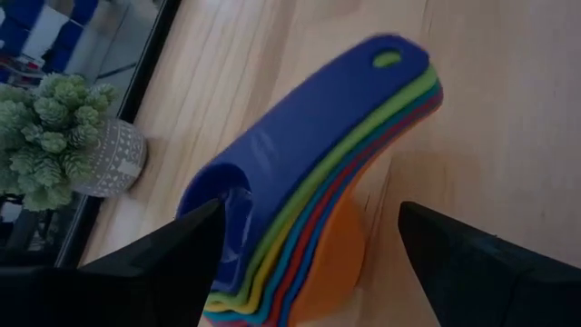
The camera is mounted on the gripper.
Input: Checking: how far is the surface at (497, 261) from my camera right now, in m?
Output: About 0.065 m
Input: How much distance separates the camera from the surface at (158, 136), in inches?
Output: About 13.8 in
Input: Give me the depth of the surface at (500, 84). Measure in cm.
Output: About 13.5 cm
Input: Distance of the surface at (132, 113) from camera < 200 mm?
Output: No
